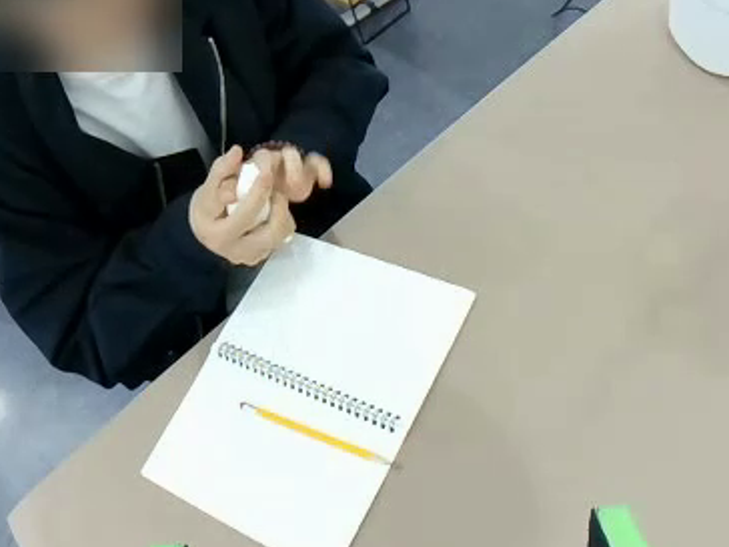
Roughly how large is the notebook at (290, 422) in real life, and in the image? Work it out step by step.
Physical size ≈ 27.7 cm
Edge pixels: (235, 528), (377, 261)
Size in pixels = sqrt((377 - 235)^2 + (528 - 261)^2) = 302 px
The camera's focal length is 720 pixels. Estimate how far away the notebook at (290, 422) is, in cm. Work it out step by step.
Depth = focal length * physical size / size in pixels = 720 * 27.7 / 302 = 66.0 cm
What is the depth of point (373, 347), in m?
0.640
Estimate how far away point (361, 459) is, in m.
0.597
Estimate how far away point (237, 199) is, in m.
0.567
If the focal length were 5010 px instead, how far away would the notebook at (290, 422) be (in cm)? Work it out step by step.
Depth = focal length * physical size / size in pixels = 5010 * 27.7 / 302 = 459.5 cm
